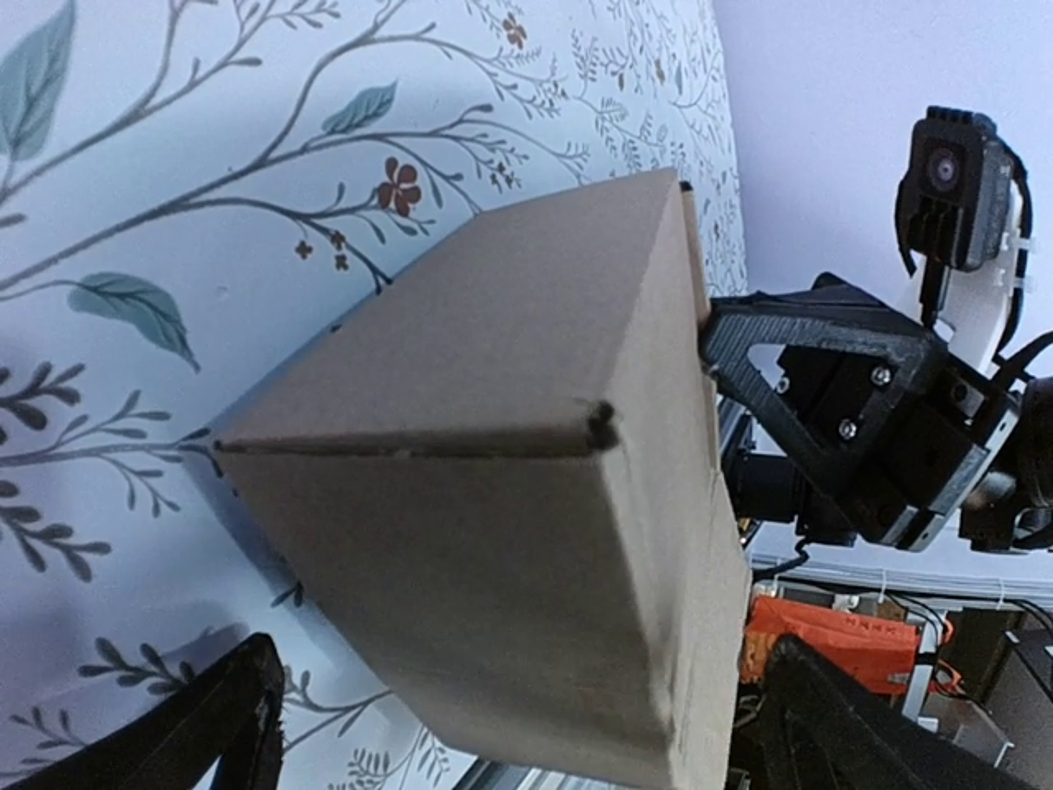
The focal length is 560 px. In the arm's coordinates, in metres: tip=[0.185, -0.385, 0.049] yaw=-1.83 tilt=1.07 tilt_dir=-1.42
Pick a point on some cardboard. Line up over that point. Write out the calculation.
Cardboard: at (481, 473)
Where the gripper would land: (523, 677)
Error right in the image ≈ -0.029 m
Error up in the image ≈ 0.045 m
Image right, in the arm's axes = (cos(yaw), sin(yaw)) = (cos(-1.83), sin(-1.83)) = (-0.256, -0.967)
Image up, in the arm's axes = (-sin(yaw), cos(yaw)) = (0.967, -0.256)
Move = error right × image right + error up × image up = -0.029 × (-0.256, -0.967) + 0.045 × (0.967, -0.256) = (0.051, 0.017) m
Goal = tip + move = (0.185, -0.385) + (0.051, 0.017) = (0.236, -0.368) m
Distance to move = √(0.051² + 0.017²) = 0.054 m
Already lined up (within 0.02 m)? 0.054 ≥ 0.02, so no
